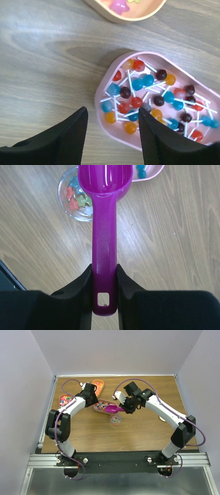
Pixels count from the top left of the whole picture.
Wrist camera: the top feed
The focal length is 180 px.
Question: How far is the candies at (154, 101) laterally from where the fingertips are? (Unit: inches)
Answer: right: 2.0 inches

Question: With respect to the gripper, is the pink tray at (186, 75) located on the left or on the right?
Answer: right

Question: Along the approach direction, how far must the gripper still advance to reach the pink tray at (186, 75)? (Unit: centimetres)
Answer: approx. 6.9 centimetres

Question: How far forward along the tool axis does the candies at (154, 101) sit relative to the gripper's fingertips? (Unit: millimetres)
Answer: approx. 50 millimetres

